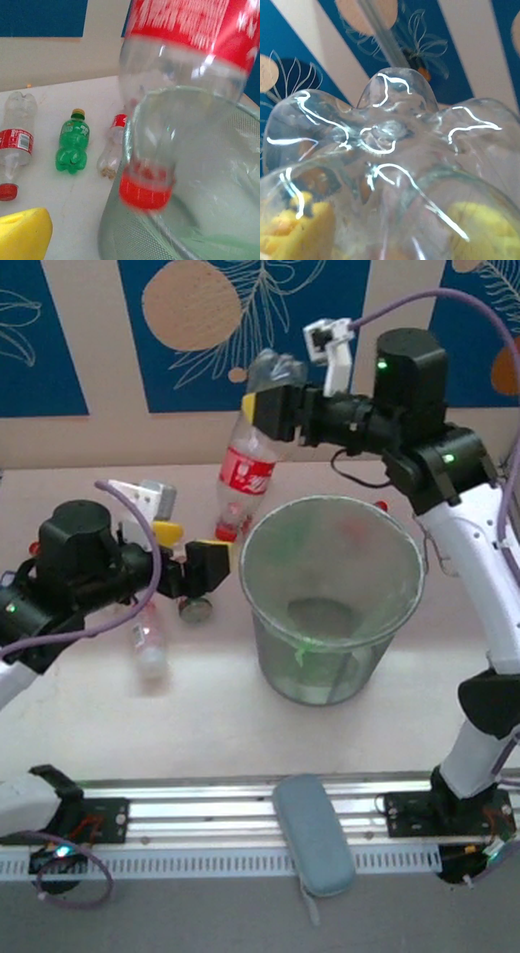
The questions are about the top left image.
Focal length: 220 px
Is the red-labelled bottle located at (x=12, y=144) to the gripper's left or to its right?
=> Left
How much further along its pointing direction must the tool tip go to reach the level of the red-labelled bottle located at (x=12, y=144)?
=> 28 cm
